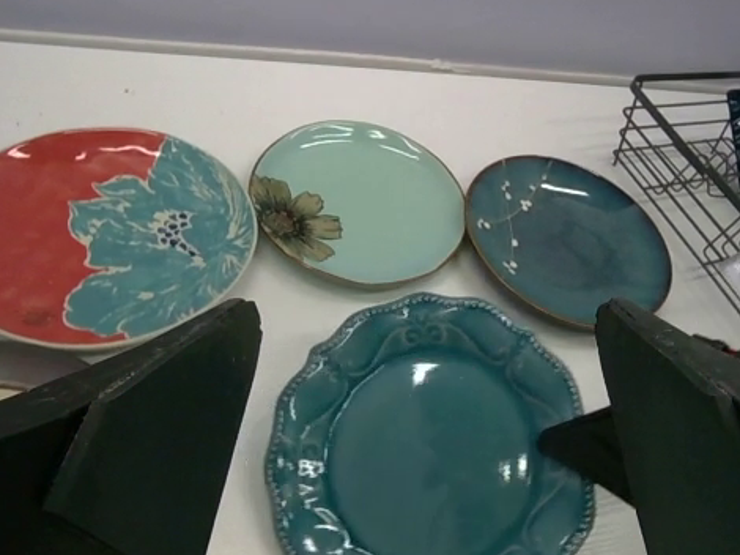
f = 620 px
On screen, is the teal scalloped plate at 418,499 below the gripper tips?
Yes.
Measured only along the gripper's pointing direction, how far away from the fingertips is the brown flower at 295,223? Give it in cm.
26.3
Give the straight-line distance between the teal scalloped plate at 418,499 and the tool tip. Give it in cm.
27.5
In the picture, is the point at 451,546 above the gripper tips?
No.
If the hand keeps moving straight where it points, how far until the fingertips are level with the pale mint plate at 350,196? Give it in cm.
30.9
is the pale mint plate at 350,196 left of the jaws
Yes.
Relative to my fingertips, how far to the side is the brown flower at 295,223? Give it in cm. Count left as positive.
+12.8
